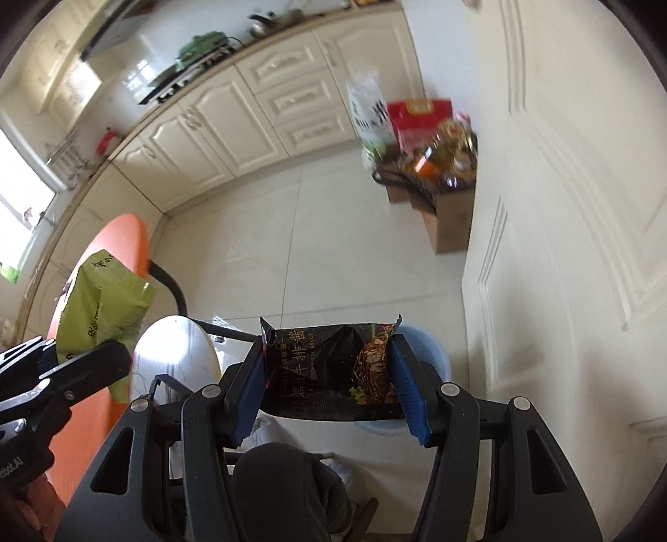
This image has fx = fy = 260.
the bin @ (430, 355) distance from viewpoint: 556 millimeters
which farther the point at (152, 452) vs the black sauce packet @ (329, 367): the black sauce packet @ (329, 367)
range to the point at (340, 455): 646 millimeters
